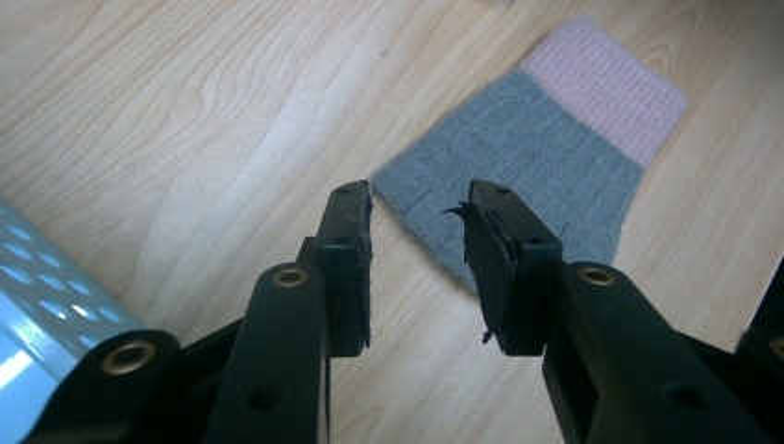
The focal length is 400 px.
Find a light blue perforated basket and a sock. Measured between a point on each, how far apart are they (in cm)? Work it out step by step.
Light blue perforated basket: at (41, 274), depth ≈ 12.7 cm
Sock: at (559, 134), depth ≈ 20.7 cm
Offset in the image plane ≈ 20.8 cm
Depth offset = 20.7 - 12.7 = 8.0 cm
Total distance = √(offset in the image plane² + depth offset²) = √(20.8² + 8.0²) = 22.3 cm
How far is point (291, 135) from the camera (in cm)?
19.3
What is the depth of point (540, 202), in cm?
19.6
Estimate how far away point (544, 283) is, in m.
0.080
